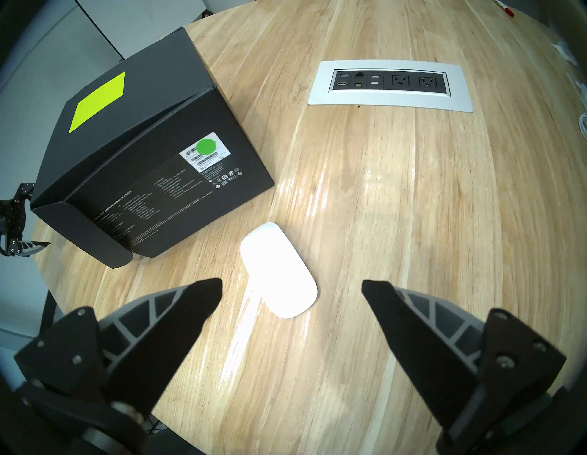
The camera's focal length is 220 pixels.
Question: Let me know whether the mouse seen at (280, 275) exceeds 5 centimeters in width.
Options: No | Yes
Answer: Yes

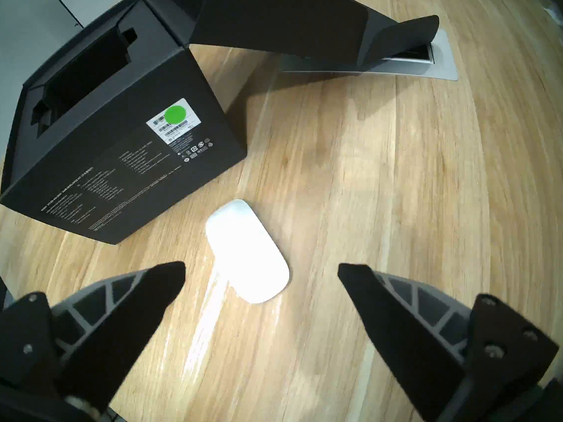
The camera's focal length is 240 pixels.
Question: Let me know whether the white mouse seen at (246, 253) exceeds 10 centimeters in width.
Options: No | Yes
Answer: No

